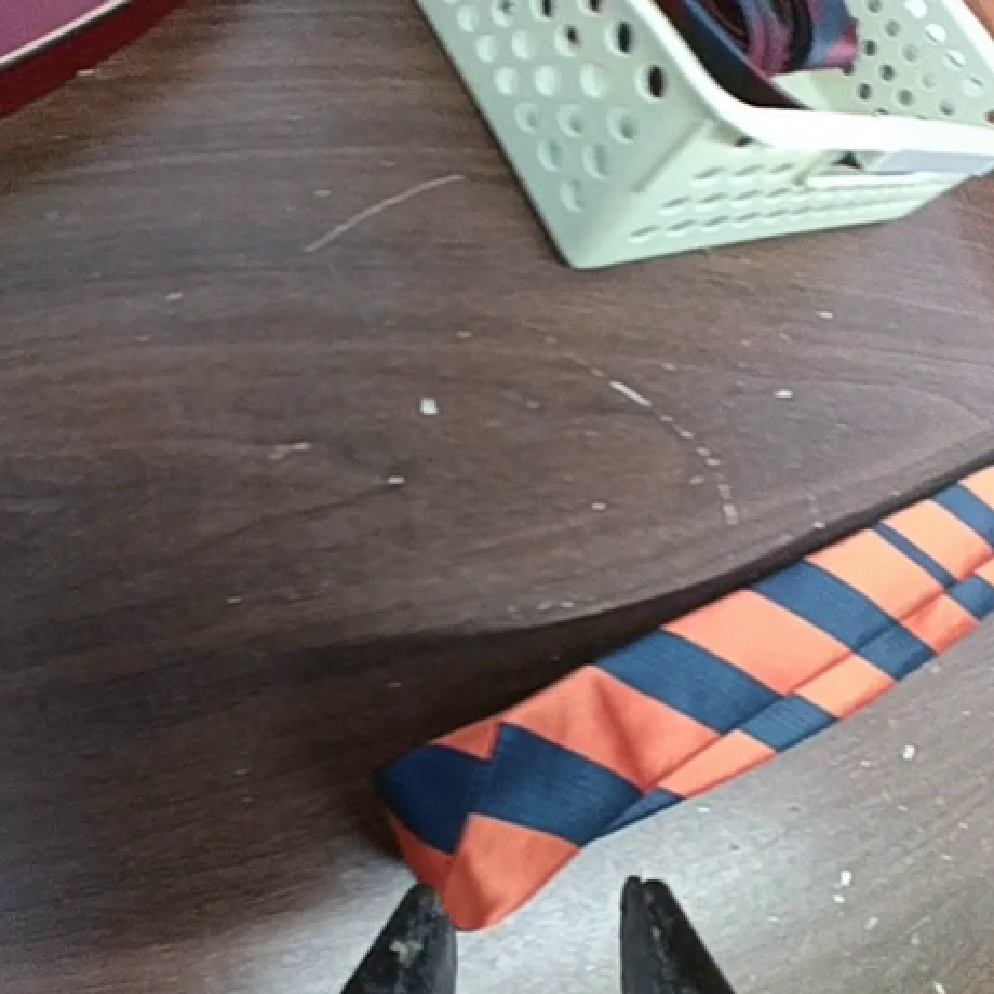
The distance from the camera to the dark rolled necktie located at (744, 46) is 7.4 inches.
